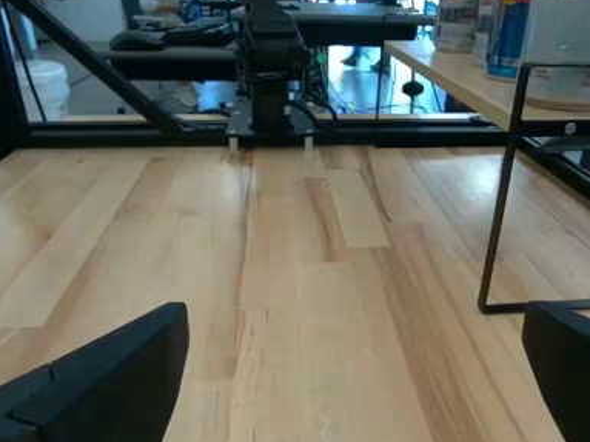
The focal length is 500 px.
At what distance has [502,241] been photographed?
0.49 meters

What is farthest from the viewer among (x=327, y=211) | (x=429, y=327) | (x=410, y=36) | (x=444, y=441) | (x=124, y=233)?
(x=410, y=36)

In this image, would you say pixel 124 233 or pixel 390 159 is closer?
pixel 124 233

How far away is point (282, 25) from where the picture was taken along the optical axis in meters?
0.69

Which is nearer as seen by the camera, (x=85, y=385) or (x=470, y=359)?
(x=85, y=385)

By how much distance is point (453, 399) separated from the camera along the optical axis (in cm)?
31.2

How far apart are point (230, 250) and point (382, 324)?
0.557ft

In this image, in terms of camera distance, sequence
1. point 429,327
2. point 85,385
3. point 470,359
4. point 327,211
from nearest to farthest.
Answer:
point 85,385 < point 470,359 < point 429,327 < point 327,211

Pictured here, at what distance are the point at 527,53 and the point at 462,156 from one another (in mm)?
393

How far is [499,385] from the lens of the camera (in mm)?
321

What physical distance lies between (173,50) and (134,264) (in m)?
0.84

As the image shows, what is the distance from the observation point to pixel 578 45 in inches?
12.29

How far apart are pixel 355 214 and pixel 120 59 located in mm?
810

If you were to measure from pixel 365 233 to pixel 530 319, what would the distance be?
16.03 inches

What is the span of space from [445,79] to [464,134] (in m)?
0.32

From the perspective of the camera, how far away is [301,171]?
25.81 inches

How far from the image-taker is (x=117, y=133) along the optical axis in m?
0.74

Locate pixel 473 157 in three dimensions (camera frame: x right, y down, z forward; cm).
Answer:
(25.7, -9.0, 70.8)

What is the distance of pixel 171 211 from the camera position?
0.55 metres

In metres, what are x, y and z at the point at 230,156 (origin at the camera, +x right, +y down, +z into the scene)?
(-0.090, -0.090, 0.707)

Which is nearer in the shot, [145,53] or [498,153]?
[498,153]

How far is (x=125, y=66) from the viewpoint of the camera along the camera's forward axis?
44.51 inches

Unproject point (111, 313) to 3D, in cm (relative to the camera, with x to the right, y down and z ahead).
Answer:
(-14.2, 7.2, 39.0)
